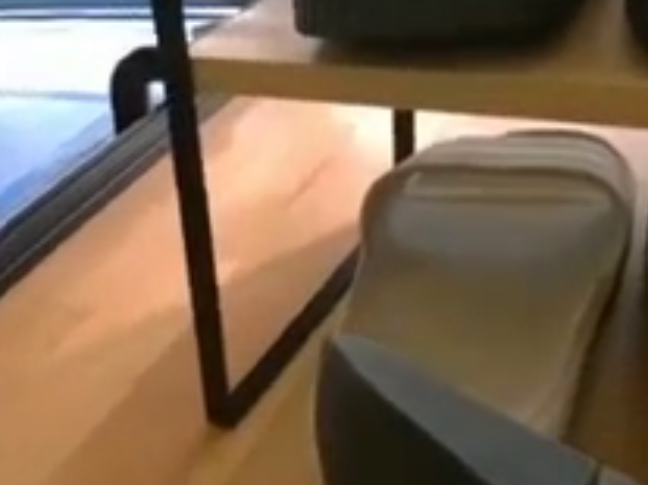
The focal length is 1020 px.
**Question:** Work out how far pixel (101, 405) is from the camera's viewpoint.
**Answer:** 395 millimeters.

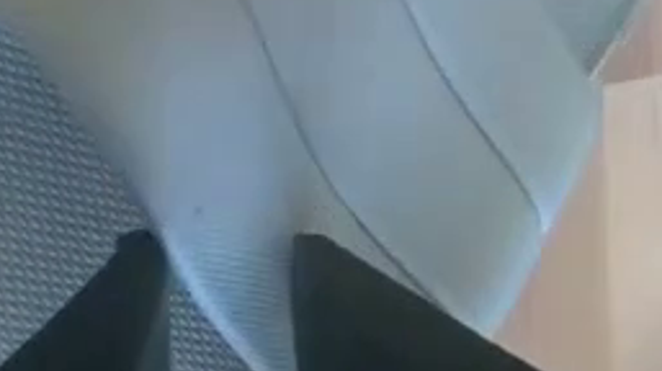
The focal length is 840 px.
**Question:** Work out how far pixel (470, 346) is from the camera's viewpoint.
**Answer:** 77 millimeters.

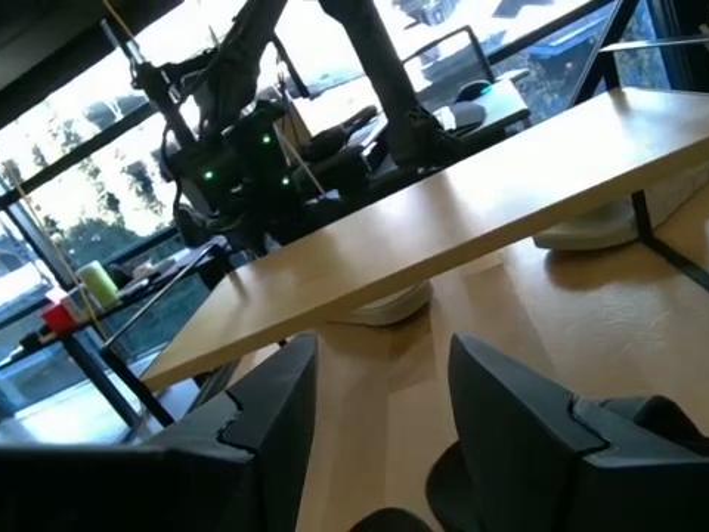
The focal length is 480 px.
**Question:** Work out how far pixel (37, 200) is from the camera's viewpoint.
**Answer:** 3152 millimeters.

